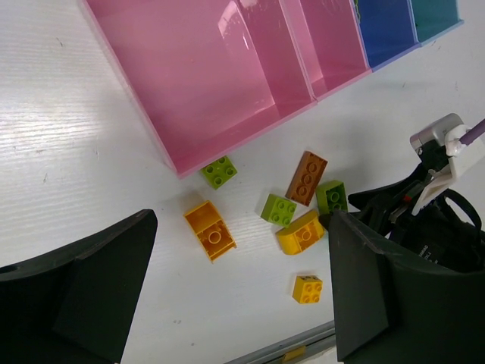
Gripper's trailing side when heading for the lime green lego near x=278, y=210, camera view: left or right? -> left
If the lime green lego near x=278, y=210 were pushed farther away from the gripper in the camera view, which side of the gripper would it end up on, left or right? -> right
